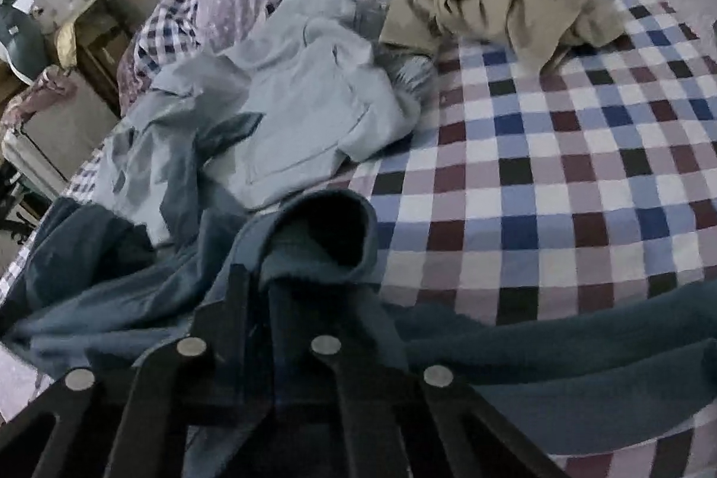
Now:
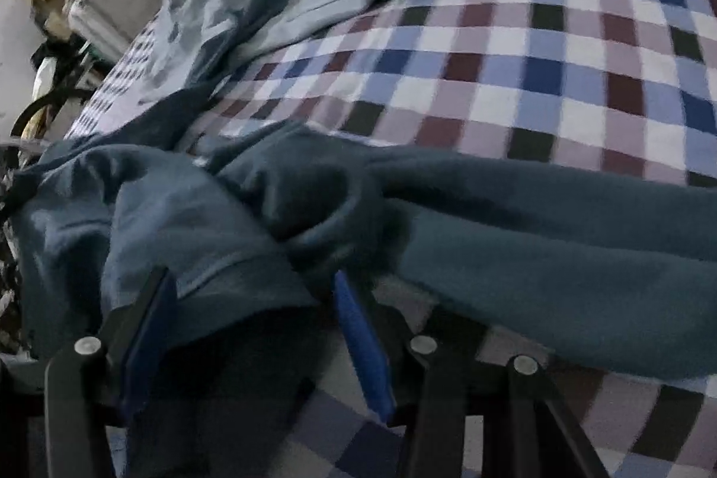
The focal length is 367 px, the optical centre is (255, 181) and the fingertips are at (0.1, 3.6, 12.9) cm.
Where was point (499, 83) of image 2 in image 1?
[483, 248]
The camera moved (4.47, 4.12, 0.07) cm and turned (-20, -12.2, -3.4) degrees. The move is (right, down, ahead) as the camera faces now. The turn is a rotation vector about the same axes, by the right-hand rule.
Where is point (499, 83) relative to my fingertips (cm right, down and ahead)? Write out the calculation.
Match in image 1: (483, 248)
Lens distortion: noticeable, but triangulation still works here
With the camera's turn undone = (483, 248) rotated by (20, 12.2, 3.4) degrees = (605, 137)
Disparity in x = 605 - 499 = 106 px
Pixels from centre = 605 - 255 = 350 px
Depth = (focal length × move right - pixels from centre × move ahead) / disparity = (367 × 4.47 - 350 × 0.07) / 106 = (1640.49 - 24.5) / 106 = 1615.99 / 106 = 15.2 cm
Right of the camera ≈ 12.5 cm
Down from the camera ≈ -5.0 cm
From the fingertips = (right, down, depth) - fingertips = (12.5, -5.0, 15.2) - (0.1, 3.6, 12.9) = (12.4, -8.6, 2.3) cm
Between the fingers? no
